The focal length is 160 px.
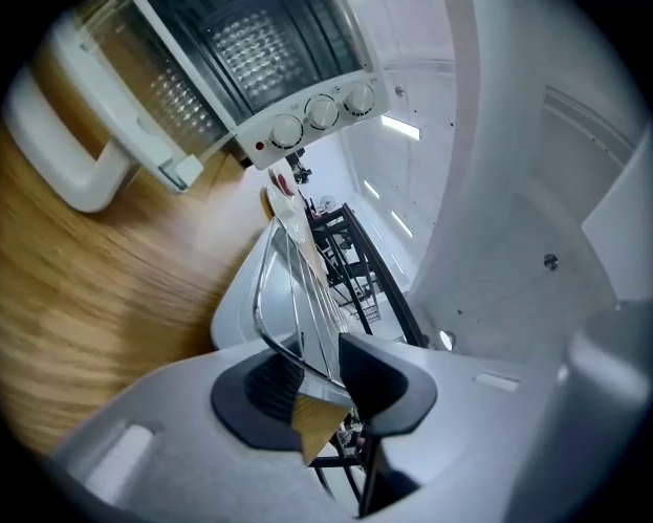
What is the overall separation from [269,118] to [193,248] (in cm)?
21.8

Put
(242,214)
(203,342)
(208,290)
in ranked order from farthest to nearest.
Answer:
(242,214) > (208,290) > (203,342)

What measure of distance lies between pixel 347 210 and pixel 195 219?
1.181 m

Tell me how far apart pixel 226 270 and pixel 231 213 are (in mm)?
79

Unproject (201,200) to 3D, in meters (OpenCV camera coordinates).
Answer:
(-0.118, -0.057, 0.121)

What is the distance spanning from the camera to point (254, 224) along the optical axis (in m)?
0.207

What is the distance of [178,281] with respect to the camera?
77mm

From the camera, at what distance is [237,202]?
0.184 meters

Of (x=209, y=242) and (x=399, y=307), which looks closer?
(x=209, y=242)

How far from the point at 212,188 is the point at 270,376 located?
0.606ft

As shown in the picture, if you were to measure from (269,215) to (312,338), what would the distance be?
8.81 inches

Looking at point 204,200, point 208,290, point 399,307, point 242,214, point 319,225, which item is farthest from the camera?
point 319,225

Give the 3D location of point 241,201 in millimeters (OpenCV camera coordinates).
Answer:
(-118, -83, 196)

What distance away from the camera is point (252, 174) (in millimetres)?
268

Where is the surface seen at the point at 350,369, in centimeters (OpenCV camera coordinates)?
(1.5, 6.5, 8.4)

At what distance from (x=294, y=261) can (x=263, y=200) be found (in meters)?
0.131

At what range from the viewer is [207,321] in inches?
3.42

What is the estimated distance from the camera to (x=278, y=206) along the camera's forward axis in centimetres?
31.4

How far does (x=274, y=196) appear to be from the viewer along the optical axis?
318mm

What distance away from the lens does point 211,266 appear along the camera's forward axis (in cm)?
10.9

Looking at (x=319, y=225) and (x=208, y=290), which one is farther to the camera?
(x=319, y=225)

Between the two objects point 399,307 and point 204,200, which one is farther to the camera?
point 399,307

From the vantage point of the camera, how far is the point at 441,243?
218.2 centimetres
